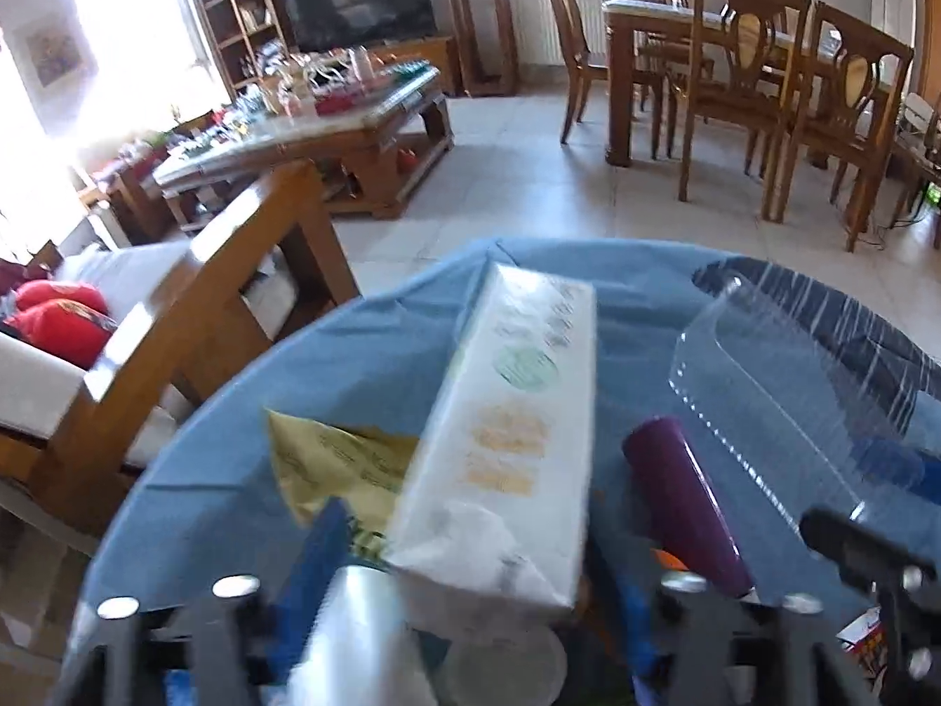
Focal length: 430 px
If this photo were printed and then turned round through a half circle, which side would the blue cloth at pixel 195,520 be on, left or right?
right
Moving sideways at a steady speed, the blue cloth at pixel 195,520 would exit the picture slowest by heading which way, right or left?
right
